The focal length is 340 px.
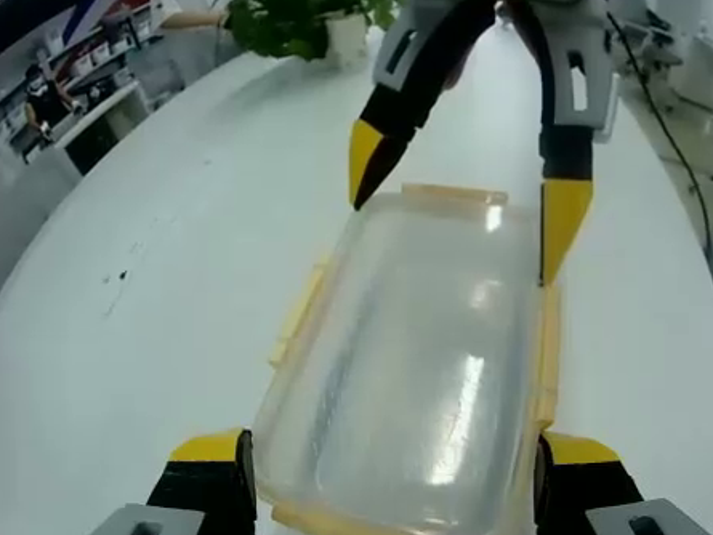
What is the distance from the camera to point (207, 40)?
3.437 ft

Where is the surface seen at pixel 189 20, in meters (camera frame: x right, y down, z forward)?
(-0.662, -0.933, 0.919)

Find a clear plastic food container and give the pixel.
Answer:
(422, 356)

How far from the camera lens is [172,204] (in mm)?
405

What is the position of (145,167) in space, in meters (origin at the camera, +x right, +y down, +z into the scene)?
(-0.412, -0.193, 0.545)

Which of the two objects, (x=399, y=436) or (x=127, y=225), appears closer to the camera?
(x=399, y=436)

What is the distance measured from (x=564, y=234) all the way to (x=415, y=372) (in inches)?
4.12

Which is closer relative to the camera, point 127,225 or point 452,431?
point 452,431

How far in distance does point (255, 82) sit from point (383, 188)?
603 mm

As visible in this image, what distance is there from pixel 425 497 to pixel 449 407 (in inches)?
1.92

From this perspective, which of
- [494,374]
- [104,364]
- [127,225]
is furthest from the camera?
[127,225]

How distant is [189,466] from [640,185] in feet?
1.348

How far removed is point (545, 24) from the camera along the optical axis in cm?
9.7

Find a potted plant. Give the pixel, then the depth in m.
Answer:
(310, 5), 0.472 m

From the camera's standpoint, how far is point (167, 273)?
314 millimetres

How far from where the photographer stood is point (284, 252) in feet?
0.954

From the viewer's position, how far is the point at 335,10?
0.509 m

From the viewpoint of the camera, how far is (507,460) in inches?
5.25

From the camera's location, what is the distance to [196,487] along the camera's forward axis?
0.067m

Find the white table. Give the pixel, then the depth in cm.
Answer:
(189,261), 31.6 cm
